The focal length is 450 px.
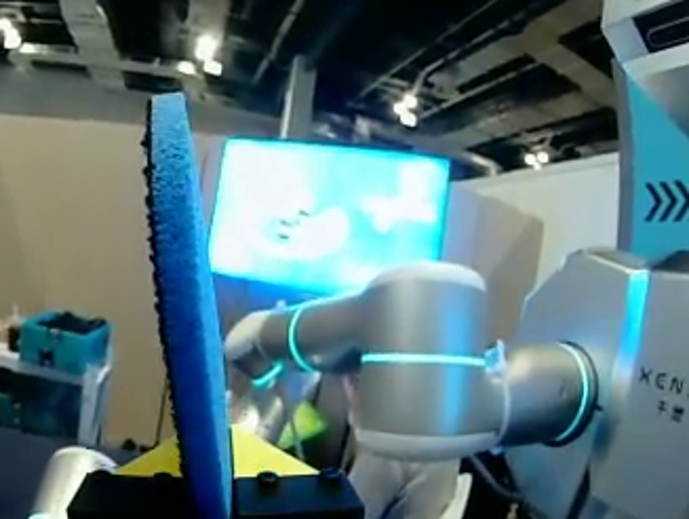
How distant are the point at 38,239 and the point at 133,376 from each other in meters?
0.95

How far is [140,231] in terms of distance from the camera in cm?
216.5

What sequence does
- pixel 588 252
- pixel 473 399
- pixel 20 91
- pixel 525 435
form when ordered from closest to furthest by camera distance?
1. pixel 473 399
2. pixel 525 435
3. pixel 588 252
4. pixel 20 91

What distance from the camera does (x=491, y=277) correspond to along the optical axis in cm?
269.4

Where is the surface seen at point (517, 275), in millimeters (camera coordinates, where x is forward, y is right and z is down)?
(2810, 1161, 102)

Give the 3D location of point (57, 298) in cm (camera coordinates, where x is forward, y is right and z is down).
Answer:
(206.8, -154.9, 22.3)

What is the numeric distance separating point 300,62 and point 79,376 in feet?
20.10

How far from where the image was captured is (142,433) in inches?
84.78

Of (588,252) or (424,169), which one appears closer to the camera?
(588,252)

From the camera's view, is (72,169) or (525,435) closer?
(525,435)

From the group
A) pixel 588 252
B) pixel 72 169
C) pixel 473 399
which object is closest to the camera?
pixel 473 399

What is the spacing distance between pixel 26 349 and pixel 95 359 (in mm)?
300

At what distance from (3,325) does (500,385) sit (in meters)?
2.03

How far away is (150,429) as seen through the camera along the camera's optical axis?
2.16 meters

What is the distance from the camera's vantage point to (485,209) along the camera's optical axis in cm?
267.4

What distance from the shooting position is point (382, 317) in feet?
1.30

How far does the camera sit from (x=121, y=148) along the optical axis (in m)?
2.14

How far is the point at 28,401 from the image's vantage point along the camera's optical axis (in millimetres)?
1490

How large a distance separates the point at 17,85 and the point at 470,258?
8067mm

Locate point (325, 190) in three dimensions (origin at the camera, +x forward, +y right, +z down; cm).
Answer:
(192.2, -7.7, -29.5)

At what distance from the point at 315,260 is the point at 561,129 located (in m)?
7.30

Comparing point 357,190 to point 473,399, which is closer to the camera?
point 473,399

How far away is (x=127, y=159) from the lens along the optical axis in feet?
7.05
